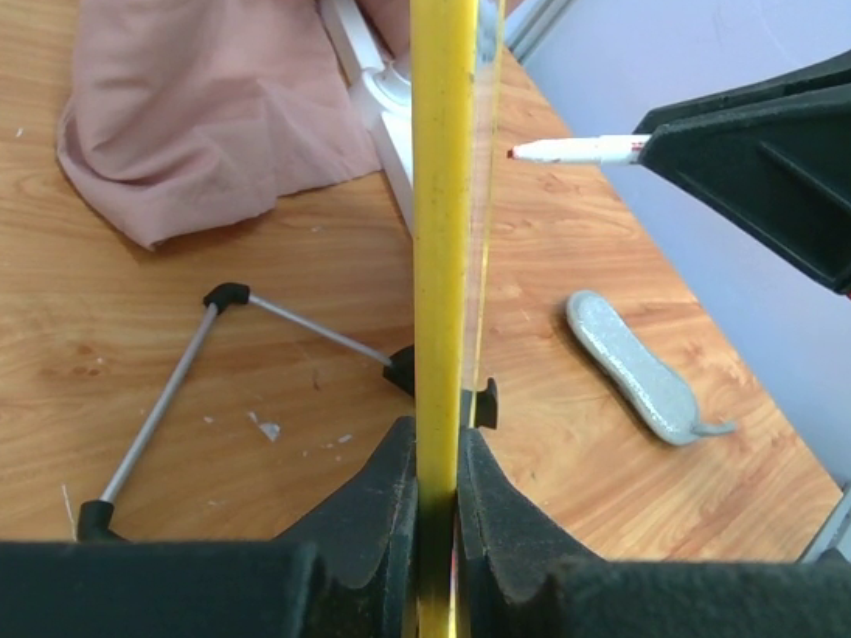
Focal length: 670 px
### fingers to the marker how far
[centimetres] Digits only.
12.6

